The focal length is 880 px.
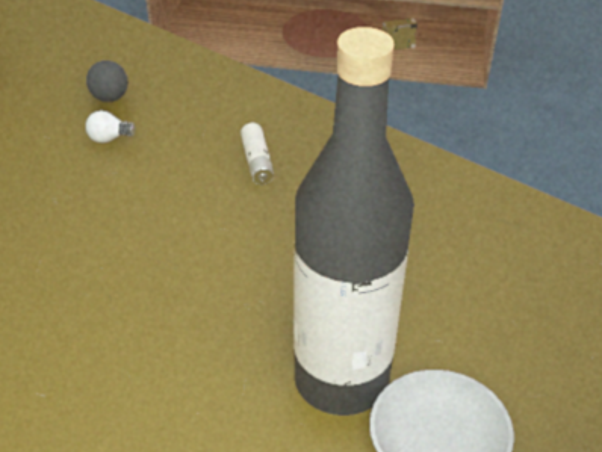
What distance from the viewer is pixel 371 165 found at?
52.0 cm

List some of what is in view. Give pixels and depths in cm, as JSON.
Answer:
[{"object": "bowl", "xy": [442, 430], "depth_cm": 65.2}, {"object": "ball", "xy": [106, 80], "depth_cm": 91.6}, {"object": "bulb", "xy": [108, 127], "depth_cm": 87.9}, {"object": "battery", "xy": [257, 154], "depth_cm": 85.4}]

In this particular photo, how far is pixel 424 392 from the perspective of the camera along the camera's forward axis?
669mm

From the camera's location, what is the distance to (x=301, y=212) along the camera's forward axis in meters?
0.550

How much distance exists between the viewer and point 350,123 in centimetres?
50.4

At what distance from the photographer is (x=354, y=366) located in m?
0.622

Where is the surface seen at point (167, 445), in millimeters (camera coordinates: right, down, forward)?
(-99, 162, 645)

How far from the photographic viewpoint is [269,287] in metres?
0.759

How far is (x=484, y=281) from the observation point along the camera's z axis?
0.766 m

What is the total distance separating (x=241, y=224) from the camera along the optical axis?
2.674ft
